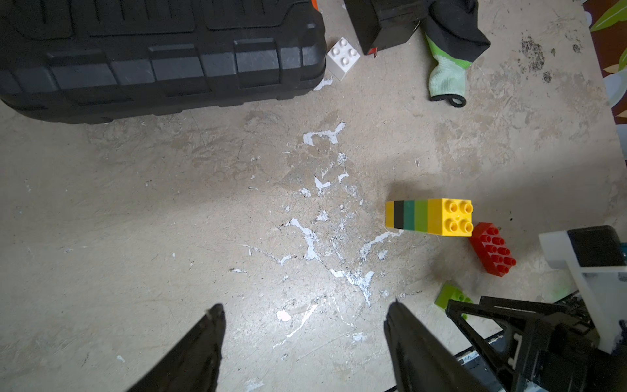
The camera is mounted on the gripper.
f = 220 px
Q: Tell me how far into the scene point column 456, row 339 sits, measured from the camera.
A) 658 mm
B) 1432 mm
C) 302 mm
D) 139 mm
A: C
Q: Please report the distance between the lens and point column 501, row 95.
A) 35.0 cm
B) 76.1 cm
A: A
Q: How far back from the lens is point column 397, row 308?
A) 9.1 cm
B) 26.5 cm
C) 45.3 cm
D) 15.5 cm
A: A
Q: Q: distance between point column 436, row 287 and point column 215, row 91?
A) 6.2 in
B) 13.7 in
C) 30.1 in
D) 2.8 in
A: B
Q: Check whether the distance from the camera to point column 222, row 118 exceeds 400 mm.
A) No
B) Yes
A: A
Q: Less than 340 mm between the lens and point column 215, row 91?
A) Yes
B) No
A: A
